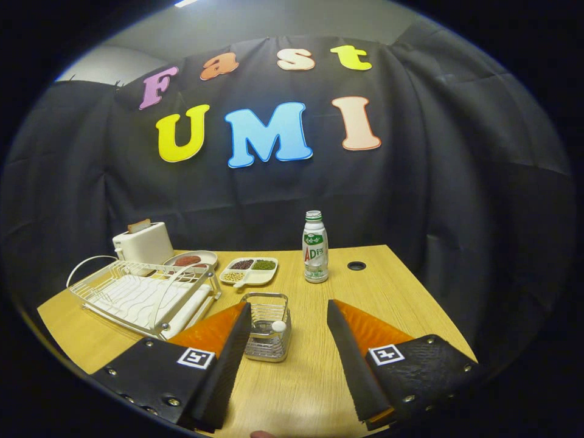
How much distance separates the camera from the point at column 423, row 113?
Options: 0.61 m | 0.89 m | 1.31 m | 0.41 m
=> 0.61 m
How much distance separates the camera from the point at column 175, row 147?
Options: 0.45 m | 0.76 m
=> 0.76 m
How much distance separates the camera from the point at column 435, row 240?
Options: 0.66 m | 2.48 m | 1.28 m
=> 0.66 m
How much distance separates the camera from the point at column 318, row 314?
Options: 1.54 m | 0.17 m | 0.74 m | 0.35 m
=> 0.35 m
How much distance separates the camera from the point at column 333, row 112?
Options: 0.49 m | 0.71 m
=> 0.71 m
